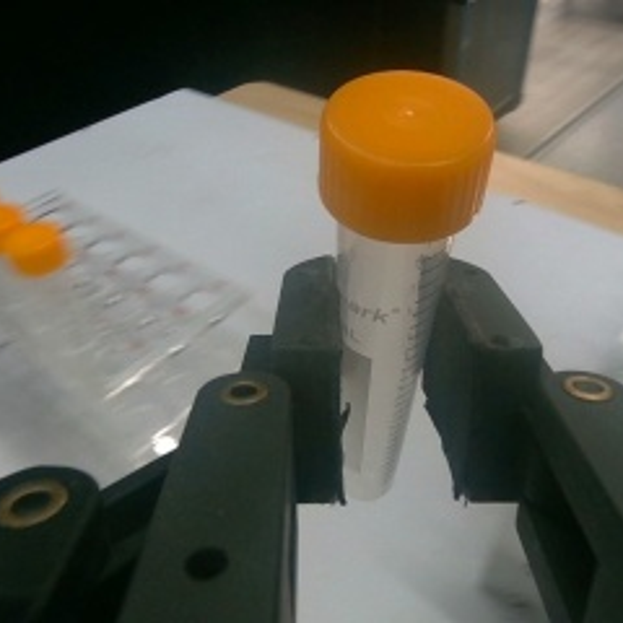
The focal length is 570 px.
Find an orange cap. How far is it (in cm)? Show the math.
Position in the image: (406, 123)
Endpoints: (320, 157), (491, 157)
Span in pixels = 491 - 320 = 171 px
Actual span: about 1.9 cm
Depth = focal length * actual span / span in pixels = 570 * 1.9 / 171 = 6.3 cm
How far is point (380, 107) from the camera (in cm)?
6.4
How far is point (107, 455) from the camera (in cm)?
27.5
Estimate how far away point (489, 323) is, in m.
0.077
